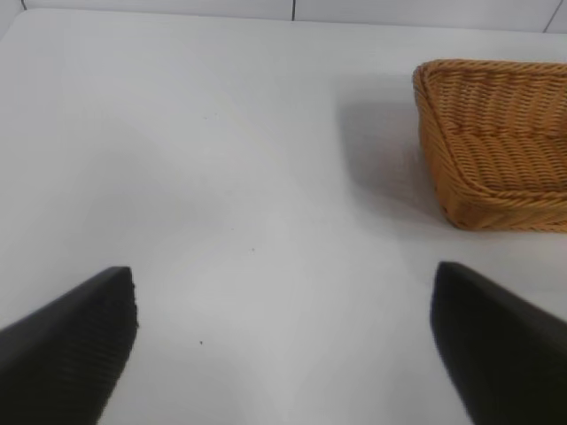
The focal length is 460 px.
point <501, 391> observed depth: 85mm
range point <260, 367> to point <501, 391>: 292mm
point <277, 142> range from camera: 519mm
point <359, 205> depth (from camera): 468mm
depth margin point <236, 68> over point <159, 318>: 226mm
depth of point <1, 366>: 72mm
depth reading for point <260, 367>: 355mm
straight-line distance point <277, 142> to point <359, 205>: 121mm
